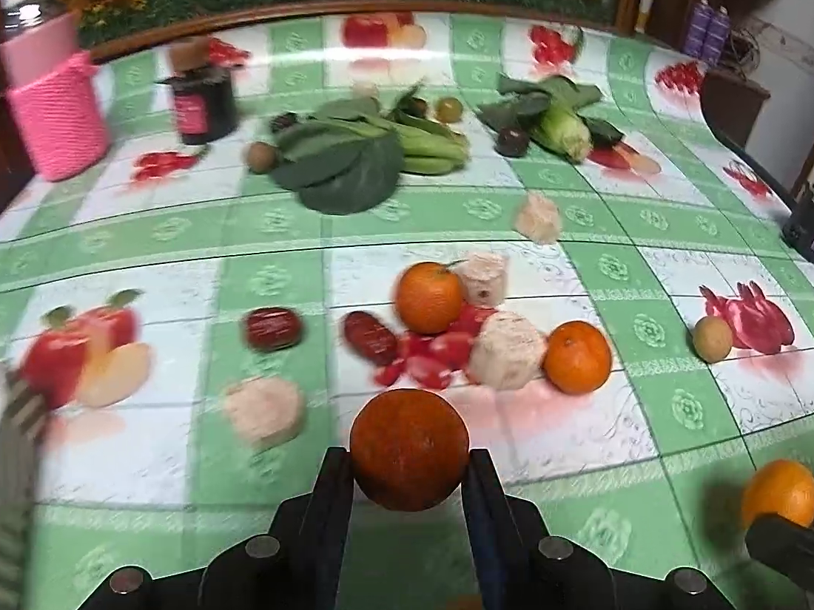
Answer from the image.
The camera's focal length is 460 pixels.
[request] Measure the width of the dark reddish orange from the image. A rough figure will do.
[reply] 0.03 m
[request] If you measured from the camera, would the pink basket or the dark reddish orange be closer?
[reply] The dark reddish orange
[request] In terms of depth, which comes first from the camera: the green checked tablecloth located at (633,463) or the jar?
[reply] The green checked tablecloth
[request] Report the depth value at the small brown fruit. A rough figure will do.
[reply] 0.20 m
